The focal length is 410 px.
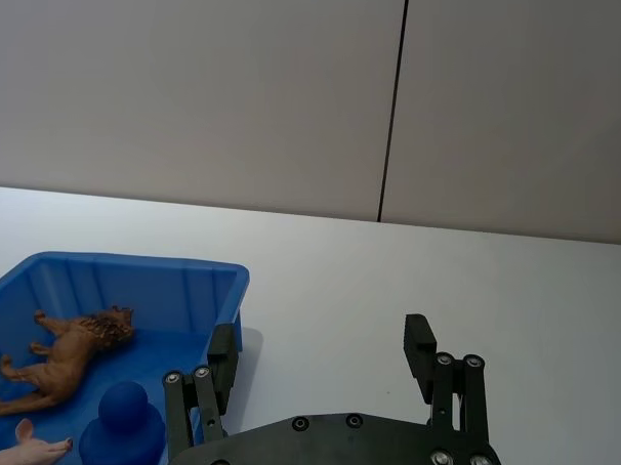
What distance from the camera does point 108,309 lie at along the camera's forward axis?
33.6cm

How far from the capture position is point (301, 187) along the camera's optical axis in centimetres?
55.4

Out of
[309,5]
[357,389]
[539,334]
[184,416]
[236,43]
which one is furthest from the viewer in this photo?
[236,43]

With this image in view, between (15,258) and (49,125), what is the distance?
21.6cm

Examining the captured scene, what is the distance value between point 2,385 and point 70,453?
78 millimetres

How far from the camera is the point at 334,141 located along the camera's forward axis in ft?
1.693

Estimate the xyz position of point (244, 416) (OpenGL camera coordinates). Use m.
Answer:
(-0.047, -0.130, -0.285)

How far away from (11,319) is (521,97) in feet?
1.747

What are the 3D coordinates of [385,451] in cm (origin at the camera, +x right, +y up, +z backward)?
(2.0, -5.7, -10.6)

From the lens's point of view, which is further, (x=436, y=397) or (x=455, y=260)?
(x=455, y=260)

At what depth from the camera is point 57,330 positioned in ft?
0.987

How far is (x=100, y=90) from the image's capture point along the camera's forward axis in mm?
525

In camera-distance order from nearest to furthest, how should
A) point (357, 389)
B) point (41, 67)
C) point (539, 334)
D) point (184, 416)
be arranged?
1. point (184, 416)
2. point (357, 389)
3. point (539, 334)
4. point (41, 67)

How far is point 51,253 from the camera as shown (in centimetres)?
32.5

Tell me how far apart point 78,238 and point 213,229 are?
162mm

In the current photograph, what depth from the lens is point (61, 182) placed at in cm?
60.2

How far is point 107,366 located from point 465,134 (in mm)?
447

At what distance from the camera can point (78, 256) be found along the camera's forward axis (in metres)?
0.322

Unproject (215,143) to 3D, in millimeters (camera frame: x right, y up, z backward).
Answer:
(-128, 119, -541)

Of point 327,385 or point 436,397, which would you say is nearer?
point 436,397

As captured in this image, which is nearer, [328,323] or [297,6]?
[328,323]

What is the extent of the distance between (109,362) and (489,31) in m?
0.489

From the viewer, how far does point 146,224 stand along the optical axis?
522 millimetres
